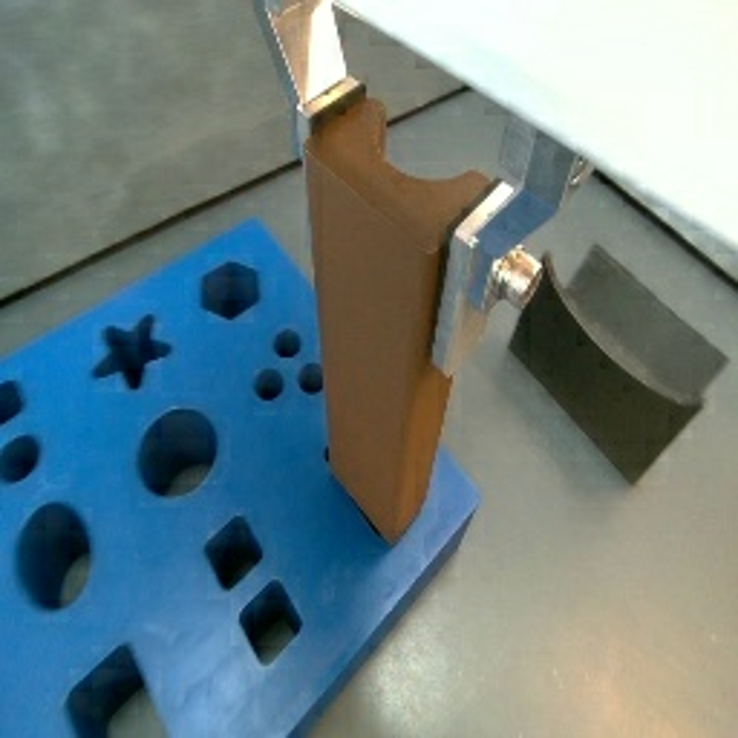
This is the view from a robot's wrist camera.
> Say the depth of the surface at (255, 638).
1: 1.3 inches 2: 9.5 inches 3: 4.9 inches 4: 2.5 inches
2
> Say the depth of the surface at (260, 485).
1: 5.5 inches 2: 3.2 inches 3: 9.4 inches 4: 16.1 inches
3
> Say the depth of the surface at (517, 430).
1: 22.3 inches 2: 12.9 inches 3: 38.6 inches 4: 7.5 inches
2
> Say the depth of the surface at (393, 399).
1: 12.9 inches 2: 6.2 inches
2
